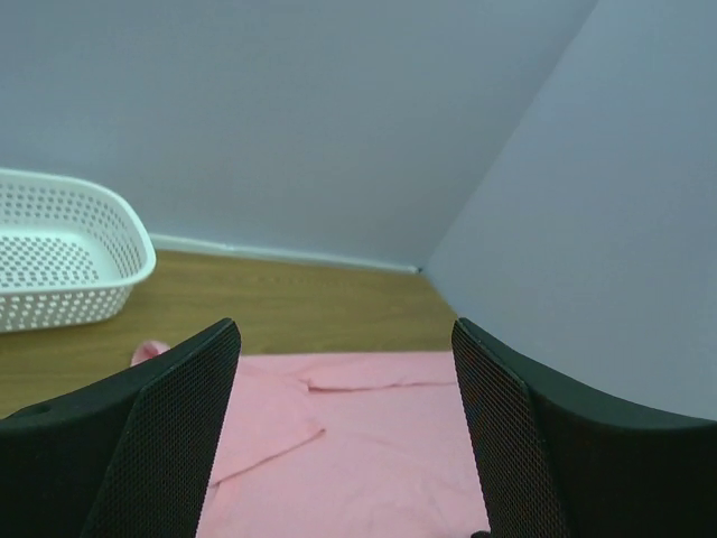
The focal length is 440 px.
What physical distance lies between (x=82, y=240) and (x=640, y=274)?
912 mm

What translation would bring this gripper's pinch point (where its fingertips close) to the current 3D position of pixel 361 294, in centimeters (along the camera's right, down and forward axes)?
(0.5, 2.4, 77.5)

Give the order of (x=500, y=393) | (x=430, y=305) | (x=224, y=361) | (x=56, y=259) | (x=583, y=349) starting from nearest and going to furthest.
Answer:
(x=500, y=393) → (x=224, y=361) → (x=56, y=259) → (x=583, y=349) → (x=430, y=305)

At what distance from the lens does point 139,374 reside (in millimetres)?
96

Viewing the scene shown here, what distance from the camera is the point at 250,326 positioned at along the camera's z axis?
0.683 m

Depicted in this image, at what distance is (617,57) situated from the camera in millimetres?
820

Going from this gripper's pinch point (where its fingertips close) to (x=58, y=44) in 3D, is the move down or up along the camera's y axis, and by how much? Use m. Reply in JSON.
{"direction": "up", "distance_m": 0.305}

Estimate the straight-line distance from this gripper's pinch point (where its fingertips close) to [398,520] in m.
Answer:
0.473

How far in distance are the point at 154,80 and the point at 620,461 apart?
0.715m

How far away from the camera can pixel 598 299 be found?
0.813 meters

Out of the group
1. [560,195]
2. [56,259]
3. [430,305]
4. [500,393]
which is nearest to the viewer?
[500,393]

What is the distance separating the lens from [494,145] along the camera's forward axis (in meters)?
1.013

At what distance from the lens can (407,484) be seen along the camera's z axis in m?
0.577

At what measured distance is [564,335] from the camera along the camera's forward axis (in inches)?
33.99

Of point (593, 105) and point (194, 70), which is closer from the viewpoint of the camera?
point (194, 70)

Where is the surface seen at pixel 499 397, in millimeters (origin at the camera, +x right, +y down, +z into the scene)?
(31, 28, 100)

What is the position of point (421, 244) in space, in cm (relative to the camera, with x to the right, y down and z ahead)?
(15.3, -7.7, 112.2)

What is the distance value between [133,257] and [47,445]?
594 mm

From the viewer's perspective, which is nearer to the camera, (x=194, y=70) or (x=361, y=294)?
(x=194, y=70)

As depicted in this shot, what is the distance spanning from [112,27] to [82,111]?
0.121 metres

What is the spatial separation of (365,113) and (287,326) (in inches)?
16.21

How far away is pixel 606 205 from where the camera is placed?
0.814 m

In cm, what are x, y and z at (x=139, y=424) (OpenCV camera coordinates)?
(-4.3, 2.9, 8.4)

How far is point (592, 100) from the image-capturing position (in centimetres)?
85.2

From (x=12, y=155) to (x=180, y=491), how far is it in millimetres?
688

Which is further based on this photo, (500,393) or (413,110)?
(413,110)

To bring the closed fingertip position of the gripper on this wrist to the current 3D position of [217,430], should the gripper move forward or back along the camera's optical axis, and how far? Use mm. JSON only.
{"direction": "back", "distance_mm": 21}
